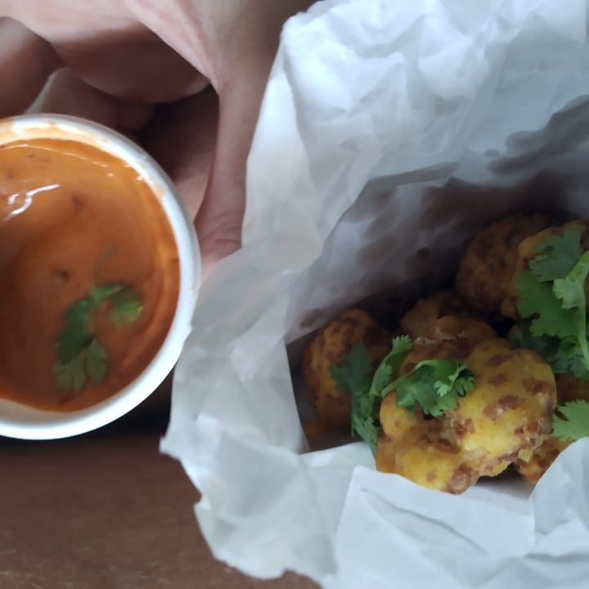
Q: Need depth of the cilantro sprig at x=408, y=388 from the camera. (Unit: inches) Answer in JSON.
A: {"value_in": 11.1}
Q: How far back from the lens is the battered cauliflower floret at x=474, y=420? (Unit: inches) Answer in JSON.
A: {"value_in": 10.9}
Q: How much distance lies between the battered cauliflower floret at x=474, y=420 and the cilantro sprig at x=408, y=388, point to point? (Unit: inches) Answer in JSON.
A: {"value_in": 0.7}
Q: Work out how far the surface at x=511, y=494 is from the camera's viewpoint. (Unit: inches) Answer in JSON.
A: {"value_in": 11.4}
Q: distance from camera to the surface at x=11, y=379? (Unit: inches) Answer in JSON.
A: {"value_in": 12.1}
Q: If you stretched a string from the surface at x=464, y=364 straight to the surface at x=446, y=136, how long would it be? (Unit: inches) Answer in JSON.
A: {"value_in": 2.5}
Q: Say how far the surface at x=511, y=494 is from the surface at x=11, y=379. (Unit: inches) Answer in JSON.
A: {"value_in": 5.2}
